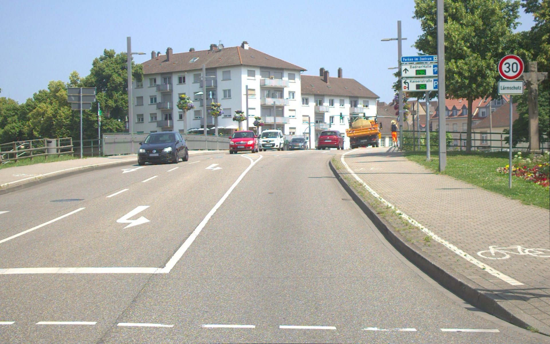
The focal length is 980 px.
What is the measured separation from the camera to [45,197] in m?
26.1

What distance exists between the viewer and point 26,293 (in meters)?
10.5

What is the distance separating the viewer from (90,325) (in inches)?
345

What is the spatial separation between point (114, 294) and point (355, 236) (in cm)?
688

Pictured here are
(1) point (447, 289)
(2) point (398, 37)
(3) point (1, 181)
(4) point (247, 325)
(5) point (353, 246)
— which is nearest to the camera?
(4) point (247, 325)

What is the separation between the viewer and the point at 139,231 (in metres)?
16.9

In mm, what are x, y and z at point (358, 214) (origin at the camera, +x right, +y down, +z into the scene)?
(1787, 956, 20552)

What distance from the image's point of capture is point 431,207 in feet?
65.7

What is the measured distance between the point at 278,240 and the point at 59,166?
2518 centimetres

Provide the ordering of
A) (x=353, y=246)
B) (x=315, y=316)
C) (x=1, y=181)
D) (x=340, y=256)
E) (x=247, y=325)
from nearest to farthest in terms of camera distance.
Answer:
(x=247, y=325) < (x=315, y=316) < (x=340, y=256) < (x=353, y=246) < (x=1, y=181)

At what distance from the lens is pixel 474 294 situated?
10242 mm

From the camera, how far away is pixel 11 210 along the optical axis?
73.0ft

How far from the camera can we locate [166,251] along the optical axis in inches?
559

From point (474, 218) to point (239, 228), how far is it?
4.20 meters

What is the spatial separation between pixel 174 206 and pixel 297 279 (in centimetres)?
1077

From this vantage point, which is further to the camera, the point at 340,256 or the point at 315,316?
the point at 340,256

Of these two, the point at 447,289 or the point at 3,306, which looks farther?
the point at 447,289

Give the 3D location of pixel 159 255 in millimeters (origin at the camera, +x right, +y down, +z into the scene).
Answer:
(-1597, 1211, 13810)

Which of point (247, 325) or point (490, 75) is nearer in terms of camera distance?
point (247, 325)

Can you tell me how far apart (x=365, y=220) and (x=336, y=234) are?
2580 millimetres

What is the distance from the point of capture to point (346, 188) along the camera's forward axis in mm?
27753

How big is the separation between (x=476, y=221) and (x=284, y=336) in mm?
9249

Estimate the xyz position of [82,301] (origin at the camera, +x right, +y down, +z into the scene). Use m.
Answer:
(-1.95, 1.34, 10.02)
